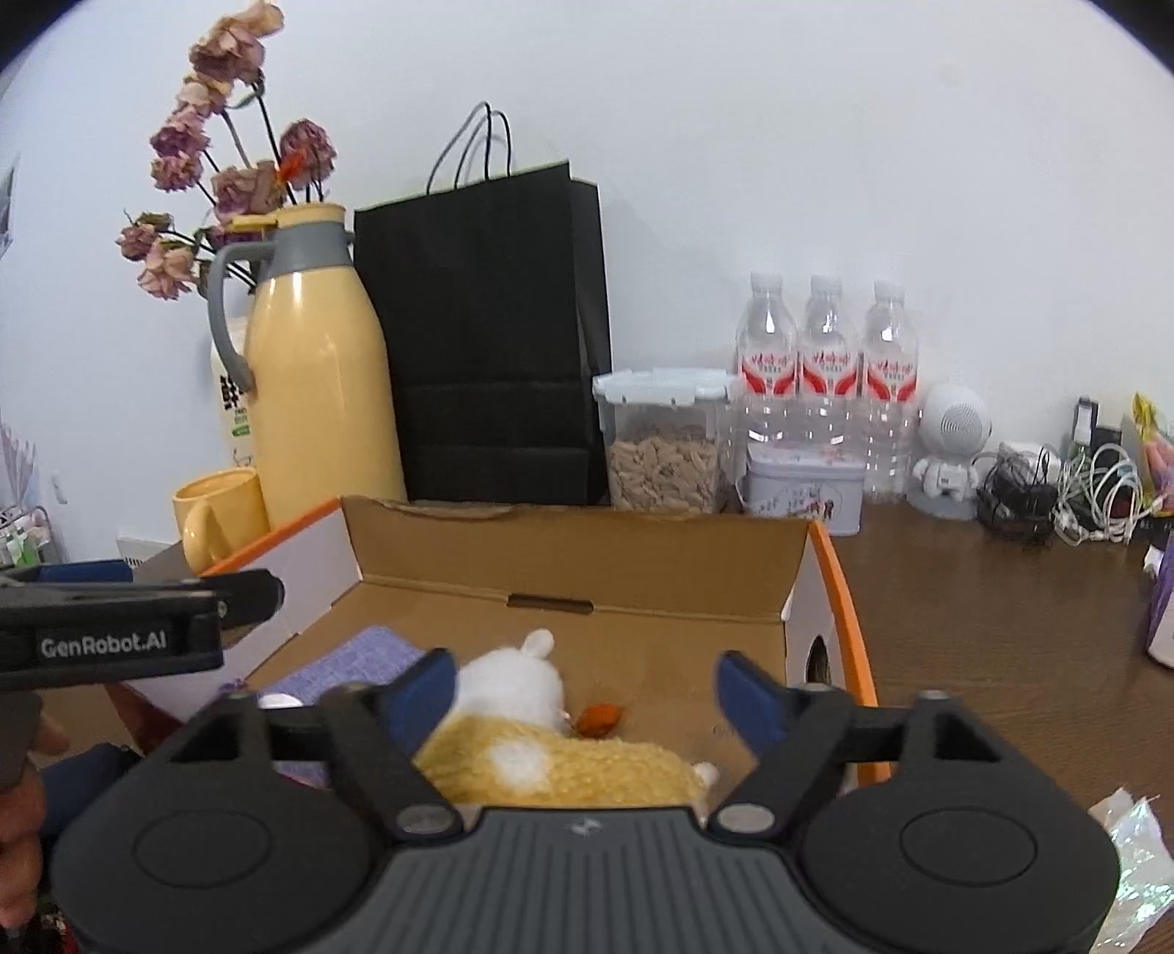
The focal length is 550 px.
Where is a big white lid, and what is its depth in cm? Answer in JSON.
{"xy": [662, 385], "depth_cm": 42.5}
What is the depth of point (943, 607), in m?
0.319
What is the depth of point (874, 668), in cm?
27.0
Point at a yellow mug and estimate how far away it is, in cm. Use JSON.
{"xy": [221, 514], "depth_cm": 40.5}
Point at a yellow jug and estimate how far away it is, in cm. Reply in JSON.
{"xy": [312, 376], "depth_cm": 38.8}
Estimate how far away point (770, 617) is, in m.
0.317
